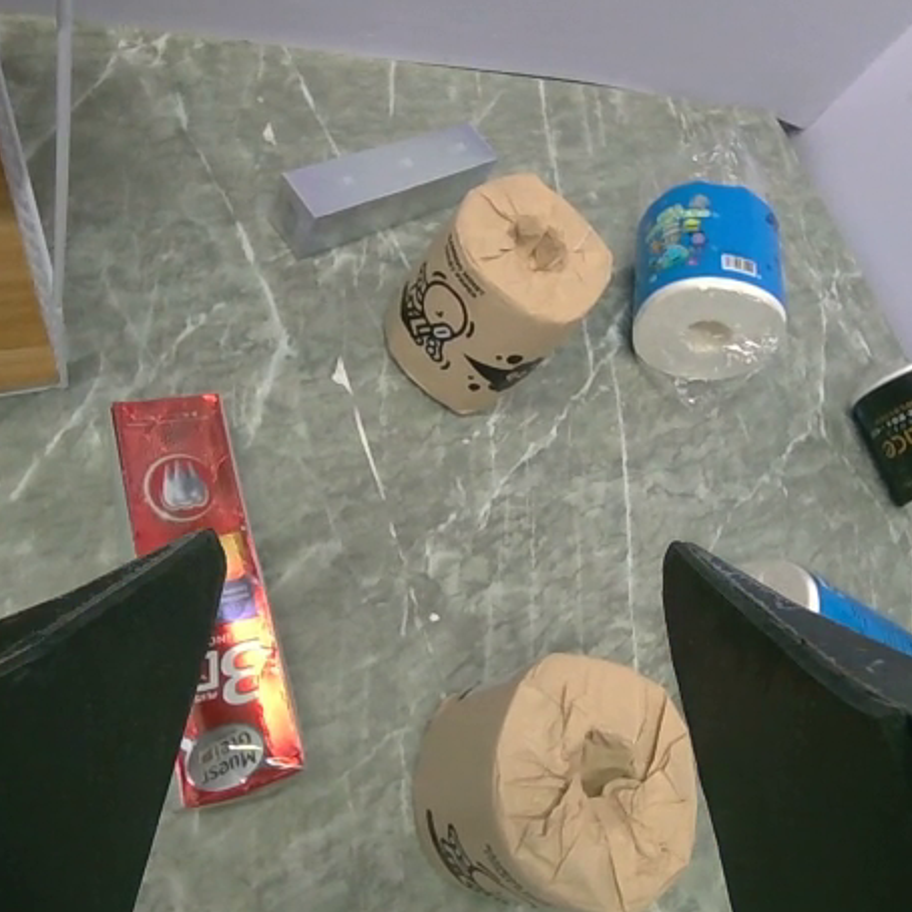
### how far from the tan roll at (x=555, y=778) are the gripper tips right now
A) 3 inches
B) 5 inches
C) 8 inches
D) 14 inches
C

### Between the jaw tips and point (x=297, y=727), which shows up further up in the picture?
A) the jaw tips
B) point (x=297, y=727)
A

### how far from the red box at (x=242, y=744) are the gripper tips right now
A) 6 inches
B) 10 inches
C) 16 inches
B

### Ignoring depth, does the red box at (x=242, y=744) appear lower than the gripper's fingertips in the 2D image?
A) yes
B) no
A

